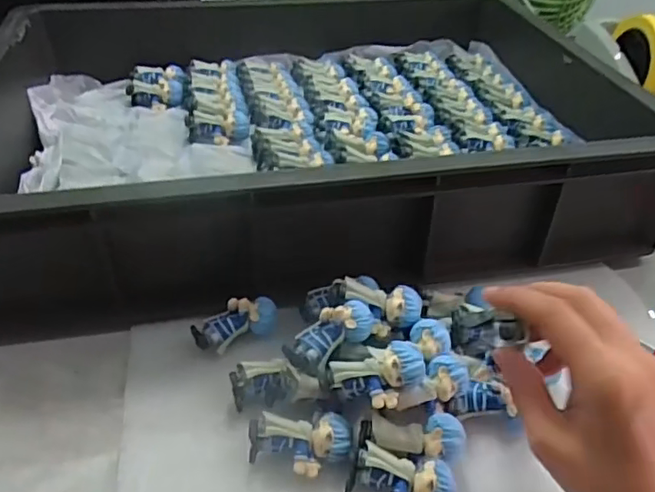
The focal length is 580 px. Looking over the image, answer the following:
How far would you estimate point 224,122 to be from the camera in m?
0.588

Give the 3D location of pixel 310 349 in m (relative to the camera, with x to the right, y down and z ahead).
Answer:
(-0.011, 0.067, 0.371)

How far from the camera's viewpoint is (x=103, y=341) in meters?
0.436

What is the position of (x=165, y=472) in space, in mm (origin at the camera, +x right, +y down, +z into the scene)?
(-99, 138, 351)

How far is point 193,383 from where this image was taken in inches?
15.84

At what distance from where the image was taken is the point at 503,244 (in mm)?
505

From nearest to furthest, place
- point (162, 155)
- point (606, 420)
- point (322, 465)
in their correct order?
1. point (606, 420)
2. point (322, 465)
3. point (162, 155)

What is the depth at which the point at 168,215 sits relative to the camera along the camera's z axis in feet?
1.275

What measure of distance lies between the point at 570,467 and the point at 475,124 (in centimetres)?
41.0

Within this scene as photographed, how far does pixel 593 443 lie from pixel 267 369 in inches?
8.07

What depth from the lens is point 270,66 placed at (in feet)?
2.319

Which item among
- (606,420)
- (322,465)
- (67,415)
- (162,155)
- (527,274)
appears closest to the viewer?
(606,420)

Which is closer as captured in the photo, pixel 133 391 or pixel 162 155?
pixel 133 391

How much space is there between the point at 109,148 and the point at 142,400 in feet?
0.961

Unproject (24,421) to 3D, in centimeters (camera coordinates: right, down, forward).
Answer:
(-20.3, 11.7, 38.5)

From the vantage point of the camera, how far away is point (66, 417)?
385mm

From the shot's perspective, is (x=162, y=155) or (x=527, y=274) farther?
(x=162, y=155)

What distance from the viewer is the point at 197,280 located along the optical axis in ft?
1.403

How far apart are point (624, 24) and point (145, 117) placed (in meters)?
0.580

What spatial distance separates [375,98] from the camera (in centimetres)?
63.5

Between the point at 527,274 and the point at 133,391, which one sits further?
the point at 527,274

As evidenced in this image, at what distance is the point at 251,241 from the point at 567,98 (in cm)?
38.8

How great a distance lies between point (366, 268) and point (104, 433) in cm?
22.9
